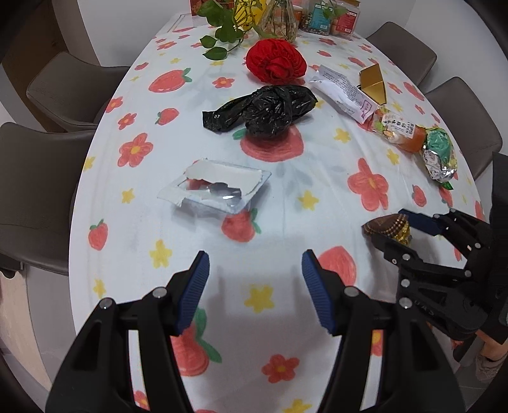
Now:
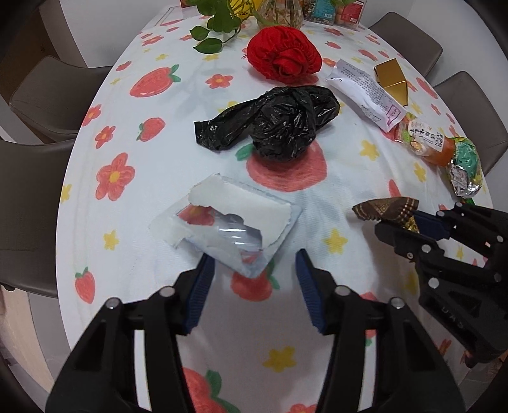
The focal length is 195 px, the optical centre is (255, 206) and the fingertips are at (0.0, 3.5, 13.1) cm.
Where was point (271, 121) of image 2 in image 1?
[258, 108]
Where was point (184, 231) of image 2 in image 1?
[184, 194]
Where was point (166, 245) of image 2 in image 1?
[170, 204]
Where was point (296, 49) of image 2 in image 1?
[283, 57]
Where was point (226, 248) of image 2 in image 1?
[215, 199]
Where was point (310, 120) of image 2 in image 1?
[287, 107]
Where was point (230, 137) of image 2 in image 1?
[229, 121]
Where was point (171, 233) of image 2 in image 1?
[175, 196]
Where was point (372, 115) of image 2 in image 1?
[346, 109]
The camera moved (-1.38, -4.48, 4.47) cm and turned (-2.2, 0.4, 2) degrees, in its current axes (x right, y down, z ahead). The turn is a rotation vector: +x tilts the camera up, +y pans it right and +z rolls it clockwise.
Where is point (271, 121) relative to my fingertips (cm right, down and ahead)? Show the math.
Match in image 1: (258, 108)
Lens distortion: too large to triangulate
Depth by eye ~ 13.5 cm
Right of the camera ~ 1.2 cm
Down from the camera ~ -6.3 cm
Offset = (right, down, depth) - fingertips = (1.2, -6.3, 13.5) - (0.0, 3.5, 13.1) = (1.2, -9.8, 0.4) cm
Is that point where the fingertips would close? no
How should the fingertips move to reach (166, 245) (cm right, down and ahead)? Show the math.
Match in image 1: (170, 204)
Lens distortion: too large to triangulate
Depth by eye ~ 14.3 cm
Right of the camera ~ -7.2 cm
Down from the camera ~ 3.2 cm
Offset = (right, down, depth) - fingertips = (-7.2, 3.2, 14.3) - (0.0, 3.5, 13.1) = (-7.2, -0.3, 1.2) cm
Is that point where the fingertips would close? no
